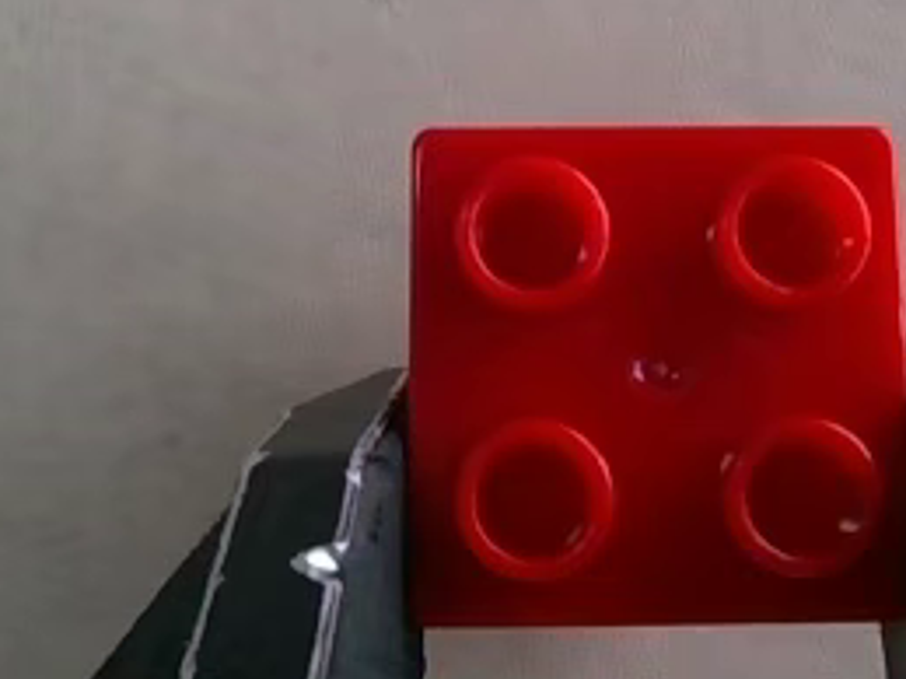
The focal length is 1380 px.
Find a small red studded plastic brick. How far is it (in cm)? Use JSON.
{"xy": [652, 309], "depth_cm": 8.6}
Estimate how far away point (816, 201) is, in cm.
8.6
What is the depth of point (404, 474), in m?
0.086
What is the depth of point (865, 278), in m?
0.087
